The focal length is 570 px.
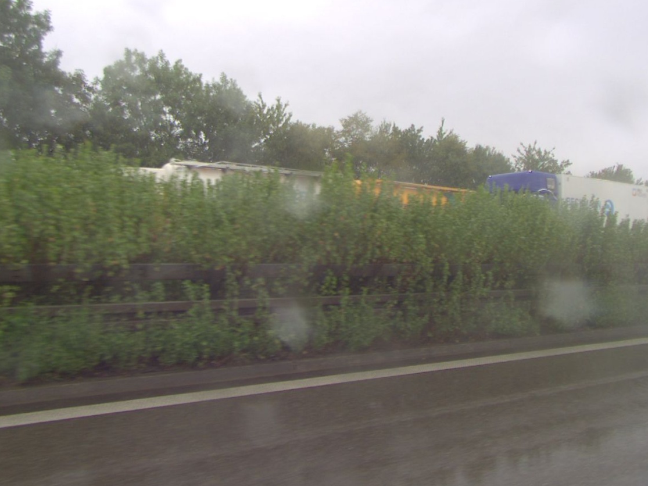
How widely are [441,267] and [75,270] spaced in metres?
5.31

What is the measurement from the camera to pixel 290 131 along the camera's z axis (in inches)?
1364

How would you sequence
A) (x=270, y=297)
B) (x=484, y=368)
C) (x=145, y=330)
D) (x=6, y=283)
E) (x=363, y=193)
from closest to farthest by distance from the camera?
(x=6, y=283), (x=145, y=330), (x=270, y=297), (x=363, y=193), (x=484, y=368)

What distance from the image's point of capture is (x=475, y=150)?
4535 cm

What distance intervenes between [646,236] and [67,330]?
11965mm

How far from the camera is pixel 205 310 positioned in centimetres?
666

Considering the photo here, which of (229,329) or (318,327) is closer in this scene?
(229,329)

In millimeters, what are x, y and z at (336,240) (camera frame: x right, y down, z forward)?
(156, -39, 7762)

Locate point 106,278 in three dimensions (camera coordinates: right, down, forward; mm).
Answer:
(-2378, 369, 6056)

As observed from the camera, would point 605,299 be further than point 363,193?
Yes

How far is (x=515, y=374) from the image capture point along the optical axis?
975 cm

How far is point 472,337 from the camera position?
903cm

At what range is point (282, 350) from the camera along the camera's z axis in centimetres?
719

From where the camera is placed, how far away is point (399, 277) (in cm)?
847

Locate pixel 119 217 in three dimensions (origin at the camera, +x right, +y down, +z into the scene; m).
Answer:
(-2.28, -0.28, 6.17)

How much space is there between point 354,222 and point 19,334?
4389mm

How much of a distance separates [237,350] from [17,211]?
112 inches

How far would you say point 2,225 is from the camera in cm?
547

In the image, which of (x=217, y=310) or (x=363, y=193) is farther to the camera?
(x=363, y=193)

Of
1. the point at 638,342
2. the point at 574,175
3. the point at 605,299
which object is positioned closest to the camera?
the point at 605,299

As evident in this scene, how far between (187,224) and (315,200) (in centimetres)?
250

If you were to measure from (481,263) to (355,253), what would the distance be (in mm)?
2862

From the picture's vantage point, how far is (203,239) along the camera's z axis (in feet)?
22.0
